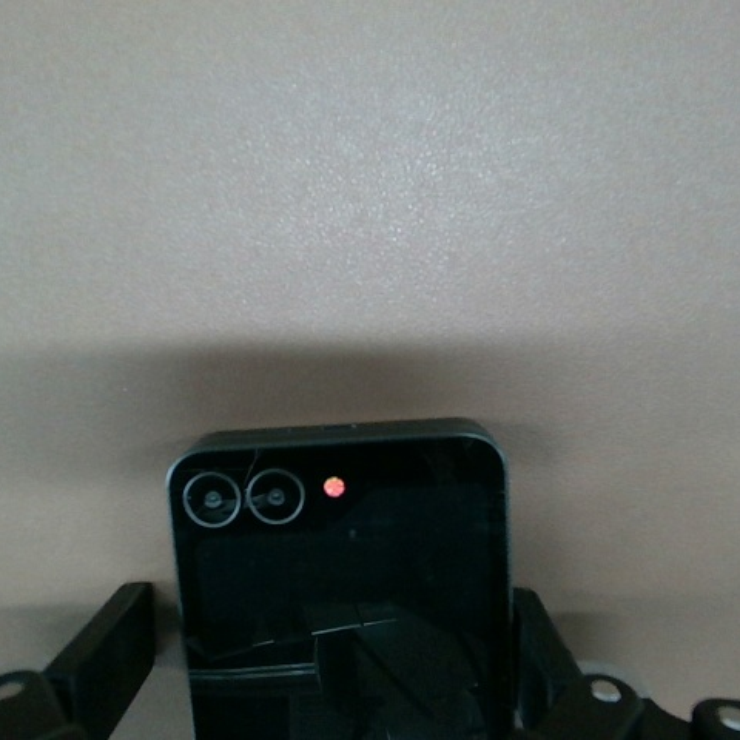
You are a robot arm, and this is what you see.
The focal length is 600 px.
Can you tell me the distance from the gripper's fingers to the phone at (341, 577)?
44 mm

